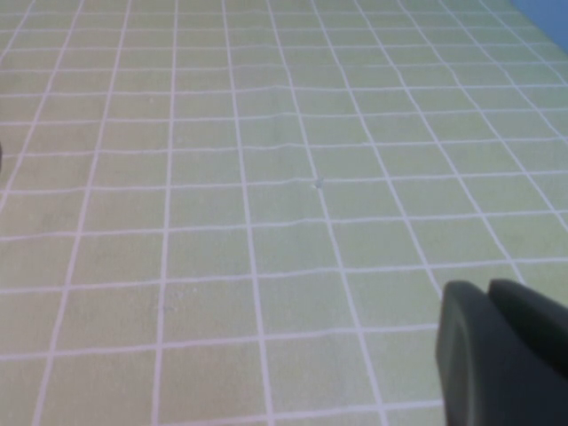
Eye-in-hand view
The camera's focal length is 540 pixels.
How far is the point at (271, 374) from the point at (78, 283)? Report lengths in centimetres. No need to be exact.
I'd say 12cm.
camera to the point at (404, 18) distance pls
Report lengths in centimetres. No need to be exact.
Around 63cm.
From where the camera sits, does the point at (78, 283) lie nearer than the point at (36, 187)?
Yes
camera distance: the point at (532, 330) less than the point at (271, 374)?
Yes
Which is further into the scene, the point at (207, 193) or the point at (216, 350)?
It would be the point at (207, 193).
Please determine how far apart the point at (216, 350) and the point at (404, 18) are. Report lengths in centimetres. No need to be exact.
I'd say 49cm.
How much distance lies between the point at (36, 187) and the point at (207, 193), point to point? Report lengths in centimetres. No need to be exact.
It comes to 11cm.
